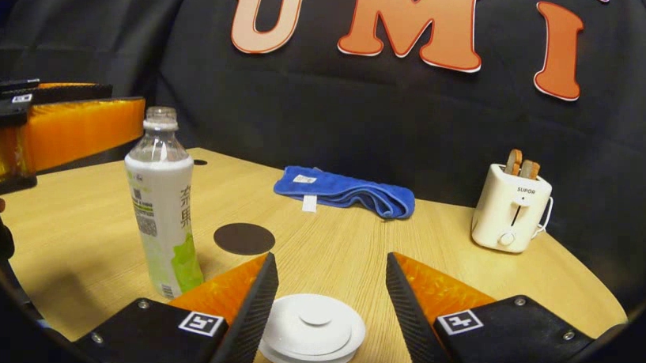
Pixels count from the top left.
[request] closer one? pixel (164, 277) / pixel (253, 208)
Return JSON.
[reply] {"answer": "pixel (164, 277)"}
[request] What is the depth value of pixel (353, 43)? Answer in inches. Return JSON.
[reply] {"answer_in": 20.6}
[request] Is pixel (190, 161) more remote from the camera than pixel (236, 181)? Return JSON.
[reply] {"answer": false}
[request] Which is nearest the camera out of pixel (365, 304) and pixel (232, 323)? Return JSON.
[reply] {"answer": "pixel (232, 323)"}
